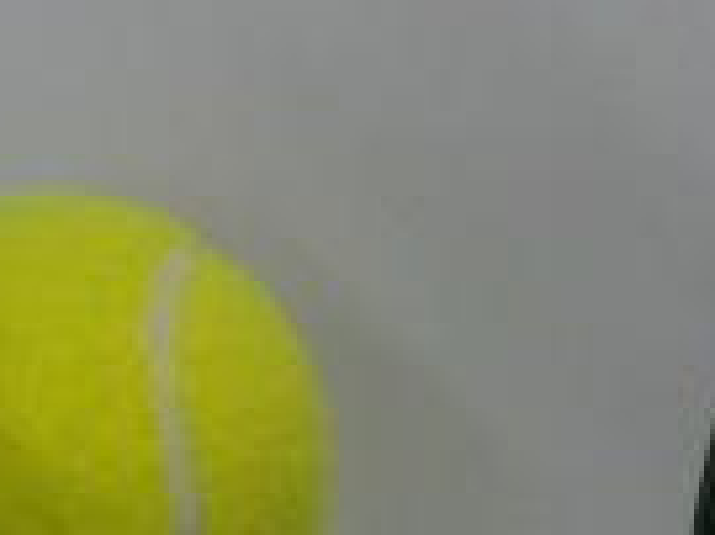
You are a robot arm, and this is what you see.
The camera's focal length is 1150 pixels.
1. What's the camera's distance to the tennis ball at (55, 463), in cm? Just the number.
10.8
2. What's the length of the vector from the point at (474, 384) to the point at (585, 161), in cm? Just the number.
4.5
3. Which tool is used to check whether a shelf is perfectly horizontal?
a spirit level
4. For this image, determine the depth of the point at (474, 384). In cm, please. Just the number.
18.7
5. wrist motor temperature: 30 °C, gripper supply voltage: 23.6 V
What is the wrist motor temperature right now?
30 °C
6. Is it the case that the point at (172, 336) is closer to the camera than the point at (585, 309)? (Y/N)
Y
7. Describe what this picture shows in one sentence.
A bright yellow tennis ball with a pale seam sits at the lower left against a plain grey surface, with a bit of something dark at the right edge.
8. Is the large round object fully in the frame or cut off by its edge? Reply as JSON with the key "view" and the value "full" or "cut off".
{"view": "cut off"}
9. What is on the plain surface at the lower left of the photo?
a tennis ball
